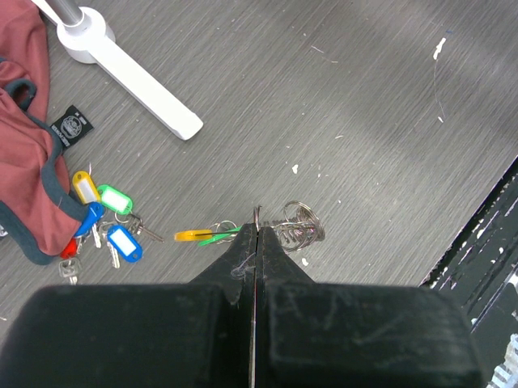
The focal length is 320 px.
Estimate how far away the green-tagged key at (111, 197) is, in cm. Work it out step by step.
True size ~ 4.7 cm
Endpoints: (97, 190), (131, 209)
Size in the image = sqrt((131 - 97)**2 + (209 - 190)**2) = 39 px
Distance = focal length * true size / size in the image = 320 * 4.7 / 39 = 38.6 cm
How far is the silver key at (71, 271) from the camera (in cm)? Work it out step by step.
True size ~ 2.3 cm
Endpoints: (59, 271), (80, 271)
Size in the image = 80 - 59 = 21 px
Distance = focal length * true size / size in the image = 320 * 2.3 / 21 = 35.0 cm
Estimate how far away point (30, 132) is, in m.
0.34
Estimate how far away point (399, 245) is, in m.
0.36
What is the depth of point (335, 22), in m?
0.39
